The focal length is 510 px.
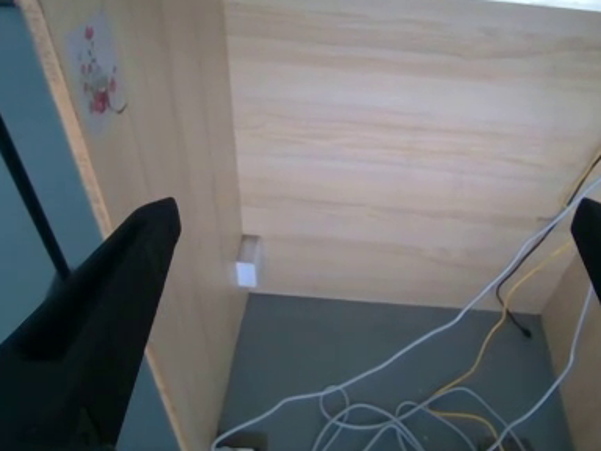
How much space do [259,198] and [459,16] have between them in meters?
0.531

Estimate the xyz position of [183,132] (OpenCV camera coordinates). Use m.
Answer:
(-0.139, -0.111, 0.643)

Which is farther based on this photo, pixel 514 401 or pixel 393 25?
pixel 514 401

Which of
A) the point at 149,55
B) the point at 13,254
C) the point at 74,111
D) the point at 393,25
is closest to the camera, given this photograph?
the point at 74,111

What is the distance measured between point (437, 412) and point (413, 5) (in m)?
0.841

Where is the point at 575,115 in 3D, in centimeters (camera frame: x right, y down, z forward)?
(49.7, -19.9, 90.9)

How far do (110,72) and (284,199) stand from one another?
0.721 meters

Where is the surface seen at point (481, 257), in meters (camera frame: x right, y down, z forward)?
(0.423, 0.078, 1.189)

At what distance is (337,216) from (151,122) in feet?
2.184

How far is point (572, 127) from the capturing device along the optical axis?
3.043ft

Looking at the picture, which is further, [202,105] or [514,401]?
[514,401]

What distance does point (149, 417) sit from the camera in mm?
1102

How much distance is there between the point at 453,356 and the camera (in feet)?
4.027

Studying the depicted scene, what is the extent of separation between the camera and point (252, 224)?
1.174 meters

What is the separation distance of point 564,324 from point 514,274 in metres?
0.161

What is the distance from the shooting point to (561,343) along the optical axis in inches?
46.30

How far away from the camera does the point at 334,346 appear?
124.6 centimetres

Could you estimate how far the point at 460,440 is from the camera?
1098 mm

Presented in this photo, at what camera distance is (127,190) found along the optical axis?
18.44 inches

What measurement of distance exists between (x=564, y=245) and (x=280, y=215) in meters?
0.641

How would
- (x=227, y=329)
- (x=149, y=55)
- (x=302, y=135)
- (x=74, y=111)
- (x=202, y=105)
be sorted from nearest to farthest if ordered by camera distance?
(x=74, y=111) < (x=149, y=55) < (x=202, y=105) < (x=302, y=135) < (x=227, y=329)

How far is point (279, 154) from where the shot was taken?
103.1 cm

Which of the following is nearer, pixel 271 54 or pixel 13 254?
pixel 271 54
